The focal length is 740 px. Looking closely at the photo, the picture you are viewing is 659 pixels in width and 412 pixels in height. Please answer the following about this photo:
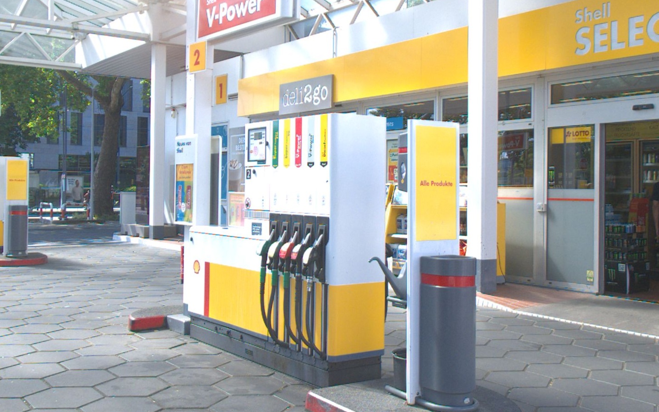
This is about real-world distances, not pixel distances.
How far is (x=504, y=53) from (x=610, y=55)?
166cm

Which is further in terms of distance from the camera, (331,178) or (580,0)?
(580,0)

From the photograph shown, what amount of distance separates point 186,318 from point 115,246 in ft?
38.1

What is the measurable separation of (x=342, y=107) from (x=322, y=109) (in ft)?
1.26

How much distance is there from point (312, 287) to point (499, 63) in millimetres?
6294

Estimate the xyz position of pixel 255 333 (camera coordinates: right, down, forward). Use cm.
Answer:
(-62, 101, 619)

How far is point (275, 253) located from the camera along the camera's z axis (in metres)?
5.75

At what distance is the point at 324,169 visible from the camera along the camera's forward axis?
5367 mm

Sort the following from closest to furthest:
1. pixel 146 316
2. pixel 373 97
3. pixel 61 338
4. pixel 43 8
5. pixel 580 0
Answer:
pixel 61 338
pixel 146 316
pixel 580 0
pixel 373 97
pixel 43 8

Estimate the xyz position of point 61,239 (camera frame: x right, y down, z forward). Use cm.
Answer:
(-767, 93, 2099)

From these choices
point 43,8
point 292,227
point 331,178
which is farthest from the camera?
point 43,8

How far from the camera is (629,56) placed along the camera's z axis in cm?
898

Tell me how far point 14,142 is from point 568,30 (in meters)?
65.3

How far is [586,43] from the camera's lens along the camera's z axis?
372 inches

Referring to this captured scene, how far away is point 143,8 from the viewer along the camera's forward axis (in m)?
18.5

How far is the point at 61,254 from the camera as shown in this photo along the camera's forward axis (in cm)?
1598

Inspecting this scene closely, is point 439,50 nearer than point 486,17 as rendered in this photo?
No

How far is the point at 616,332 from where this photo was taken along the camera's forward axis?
8.06 metres

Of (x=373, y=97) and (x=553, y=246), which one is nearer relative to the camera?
(x=553, y=246)

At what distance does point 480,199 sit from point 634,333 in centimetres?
269

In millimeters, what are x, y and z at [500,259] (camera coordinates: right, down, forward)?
(2423, 723, 10614)

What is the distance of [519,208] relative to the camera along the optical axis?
10.7 meters

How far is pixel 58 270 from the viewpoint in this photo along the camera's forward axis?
12822 millimetres
